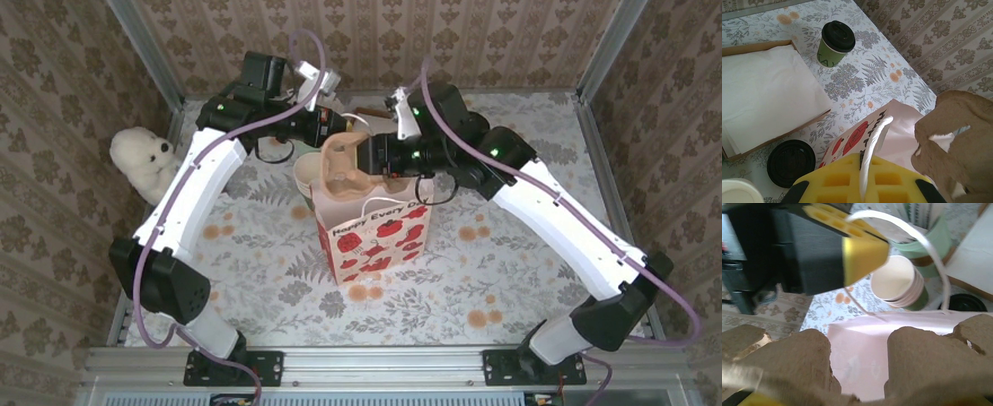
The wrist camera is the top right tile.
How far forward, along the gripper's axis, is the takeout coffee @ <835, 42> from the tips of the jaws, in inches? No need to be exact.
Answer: About 13 in, forward only.
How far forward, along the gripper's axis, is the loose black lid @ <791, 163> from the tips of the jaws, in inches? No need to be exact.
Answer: About 7 in, forward only.
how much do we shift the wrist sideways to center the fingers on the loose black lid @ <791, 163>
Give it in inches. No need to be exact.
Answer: Best guess: 6 in left.
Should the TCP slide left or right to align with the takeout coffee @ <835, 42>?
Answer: From what I can see, left.
